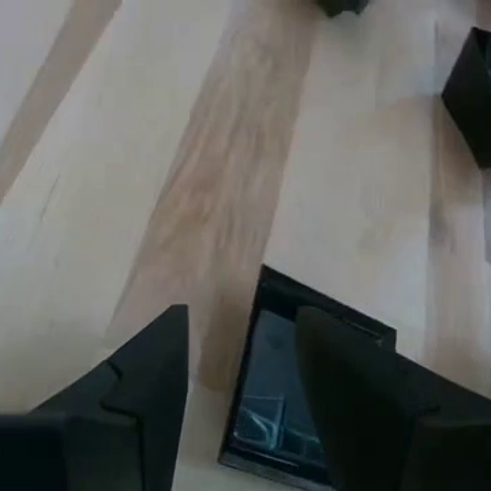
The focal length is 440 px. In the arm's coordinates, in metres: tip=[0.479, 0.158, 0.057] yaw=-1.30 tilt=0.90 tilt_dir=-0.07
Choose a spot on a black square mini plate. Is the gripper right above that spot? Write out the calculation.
Black square mini plate: at (272, 448)
Where the gripper would land: (177, 361)
Offset right in the picture: about 0.030 m
Offset up in the picture: about -0.026 m
Picture right, in the arm's axes = (cos(yaw), sin(yaw)) = (cos(-1.30), sin(-1.30)) = (0.267, -0.964)
Picture up, in the arm's axes = (-sin(yaw), cos(yaw)) = (0.964, 0.267)
Move = offset right * picture right + offset up * picture up = 0.030 * (0.267, -0.964) + (-0.026) * (0.964, 0.267) = (-0.017, -0.036) m
New position = tip + move = (0.479, 0.158) + (-0.017, -0.036) = (0.462, 0.122) m
Length of the move = sqrt((-0.017)^2 + (-0.036)^2) = 0.040 m
Lined up (within 0.02 m)? 0.040 >= 0.02, so no
